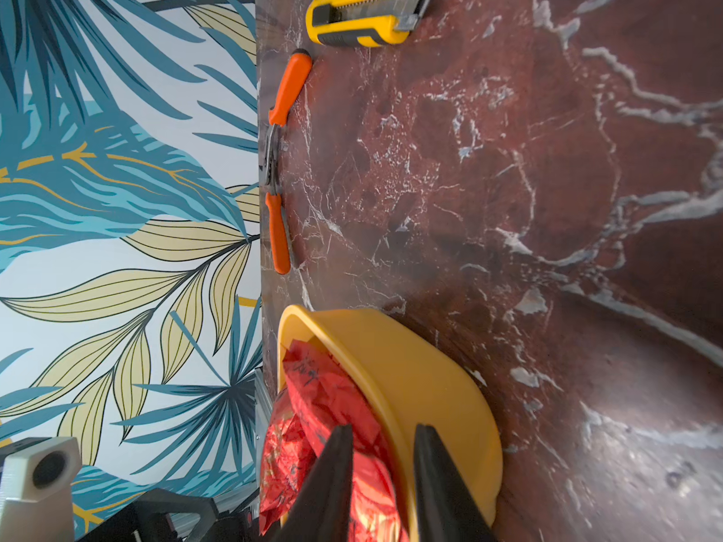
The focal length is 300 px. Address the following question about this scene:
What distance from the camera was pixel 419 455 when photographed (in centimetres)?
8.5

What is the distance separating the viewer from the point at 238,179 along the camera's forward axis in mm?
571

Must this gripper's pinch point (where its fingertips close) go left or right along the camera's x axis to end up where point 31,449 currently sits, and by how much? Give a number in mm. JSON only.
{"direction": "left", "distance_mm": 241}

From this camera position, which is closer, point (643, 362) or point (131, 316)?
point (643, 362)

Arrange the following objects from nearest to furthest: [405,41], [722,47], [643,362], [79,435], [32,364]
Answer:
[722,47]
[643,362]
[405,41]
[32,364]
[79,435]

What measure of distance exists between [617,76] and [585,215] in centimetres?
4.3

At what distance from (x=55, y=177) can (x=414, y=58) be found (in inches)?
21.11

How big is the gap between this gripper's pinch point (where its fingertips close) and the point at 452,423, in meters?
0.049

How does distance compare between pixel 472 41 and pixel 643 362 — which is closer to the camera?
pixel 643 362

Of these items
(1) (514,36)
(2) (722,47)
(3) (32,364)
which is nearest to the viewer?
(2) (722,47)

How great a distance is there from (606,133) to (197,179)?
580 mm

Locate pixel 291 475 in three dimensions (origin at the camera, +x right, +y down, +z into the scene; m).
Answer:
(-0.043, 0.119, 0.194)

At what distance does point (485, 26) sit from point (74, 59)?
560mm

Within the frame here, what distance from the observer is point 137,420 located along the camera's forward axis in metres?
0.589

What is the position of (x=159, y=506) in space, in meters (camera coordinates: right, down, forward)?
(-0.167, 0.183, 0.268)

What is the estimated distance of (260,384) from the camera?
2.110 ft

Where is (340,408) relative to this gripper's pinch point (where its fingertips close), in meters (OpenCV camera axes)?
(-0.015, 0.002, 0.028)

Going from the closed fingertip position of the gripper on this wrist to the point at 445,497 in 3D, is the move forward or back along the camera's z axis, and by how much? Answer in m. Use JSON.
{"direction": "back", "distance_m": 0.031}

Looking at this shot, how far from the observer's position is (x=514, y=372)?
0.136 metres

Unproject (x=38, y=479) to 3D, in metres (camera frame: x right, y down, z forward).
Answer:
(-0.224, 0.136, 0.230)

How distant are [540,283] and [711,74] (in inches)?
2.95

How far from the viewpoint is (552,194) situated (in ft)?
0.377

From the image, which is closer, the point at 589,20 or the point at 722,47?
the point at 722,47

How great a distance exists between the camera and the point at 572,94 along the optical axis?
10.6cm

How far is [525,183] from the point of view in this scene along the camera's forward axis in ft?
0.407

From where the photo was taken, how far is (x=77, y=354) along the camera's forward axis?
20.40 inches
